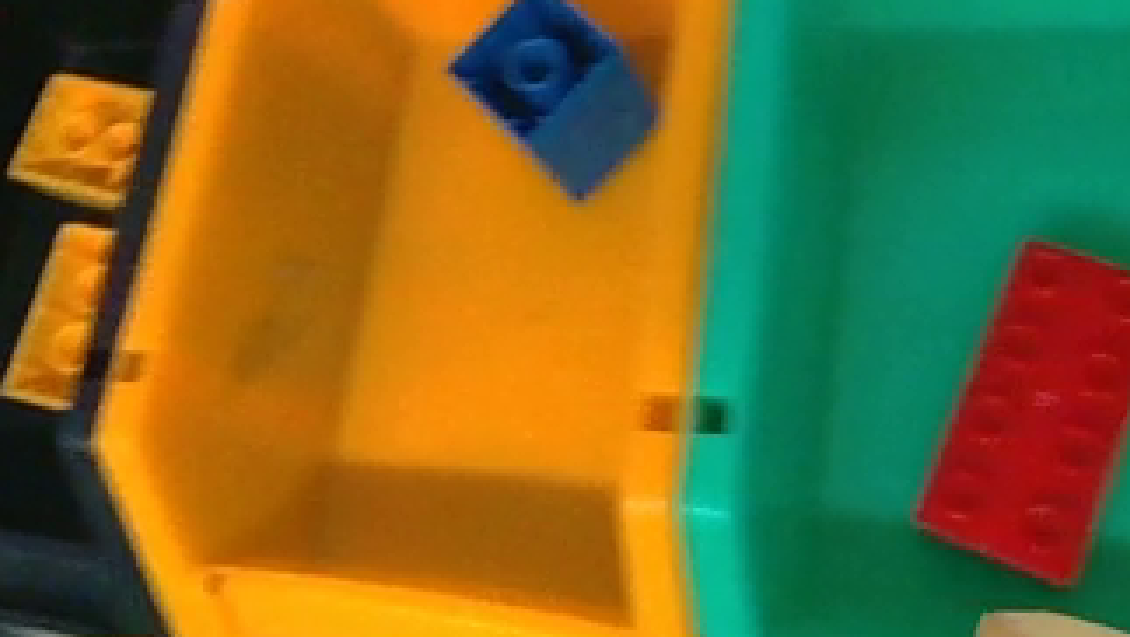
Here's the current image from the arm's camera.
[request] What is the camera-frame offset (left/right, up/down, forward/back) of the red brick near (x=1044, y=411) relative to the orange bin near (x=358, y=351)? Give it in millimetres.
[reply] right: 146, down: 1, back: 80
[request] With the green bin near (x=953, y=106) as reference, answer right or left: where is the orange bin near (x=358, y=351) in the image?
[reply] left
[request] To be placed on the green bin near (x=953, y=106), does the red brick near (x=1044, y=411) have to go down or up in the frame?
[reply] up
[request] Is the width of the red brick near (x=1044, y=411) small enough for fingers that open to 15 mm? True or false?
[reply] false
